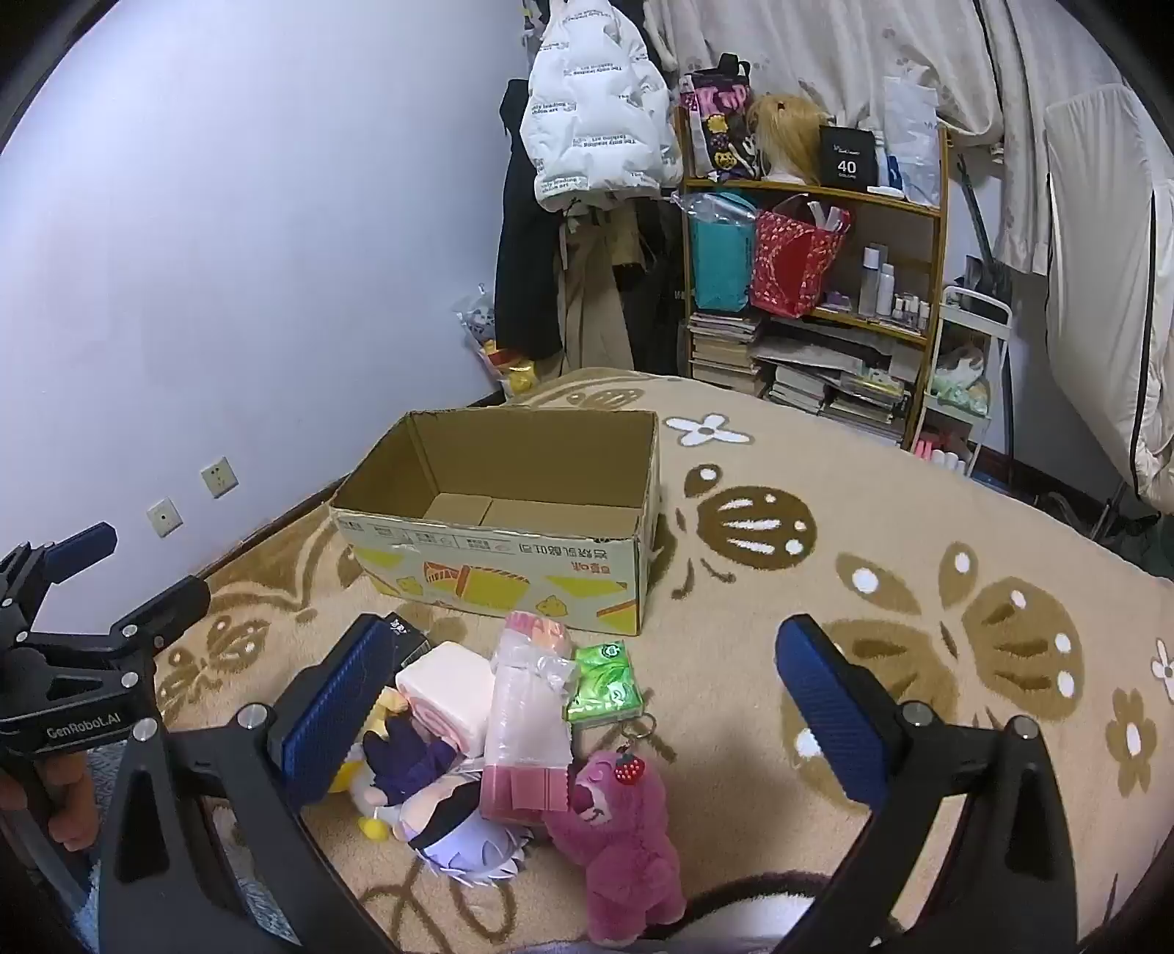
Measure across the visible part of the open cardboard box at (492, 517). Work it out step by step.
Physical size ≈ 18.2 cm
Edges: (481, 614), (505, 408)
Size in pixels = √((505 - 481)² + (614 - 408)²) = 207 px
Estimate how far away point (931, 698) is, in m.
0.240
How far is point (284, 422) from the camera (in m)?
1.038
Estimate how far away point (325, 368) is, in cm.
107.7
